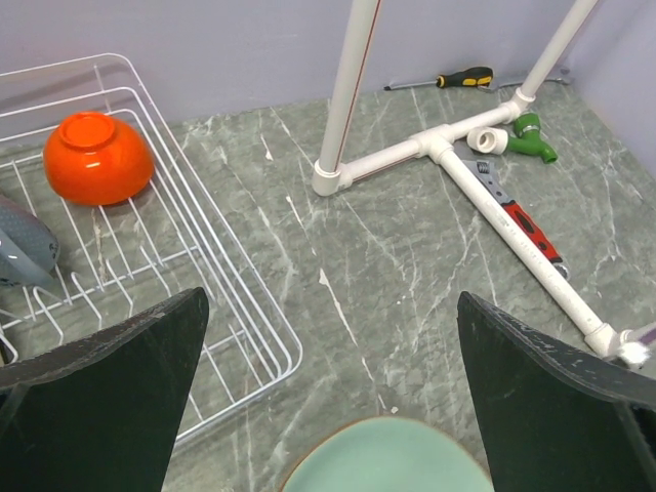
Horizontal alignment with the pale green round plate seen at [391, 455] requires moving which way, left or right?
Right.
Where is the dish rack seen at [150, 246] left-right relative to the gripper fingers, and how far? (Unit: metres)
Left 0.219 metres.
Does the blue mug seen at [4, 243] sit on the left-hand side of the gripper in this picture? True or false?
True.
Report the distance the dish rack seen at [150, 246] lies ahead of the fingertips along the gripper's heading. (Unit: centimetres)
Around 23.0 centimetres.
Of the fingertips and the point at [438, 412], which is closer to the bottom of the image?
The point at [438, 412].
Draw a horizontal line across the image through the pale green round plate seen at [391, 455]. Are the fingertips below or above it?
Above.
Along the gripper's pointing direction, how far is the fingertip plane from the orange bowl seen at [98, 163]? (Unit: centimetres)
Around 27.1 centimetres.
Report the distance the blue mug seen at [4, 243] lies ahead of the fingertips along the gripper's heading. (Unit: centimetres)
Around 14.6 centimetres.
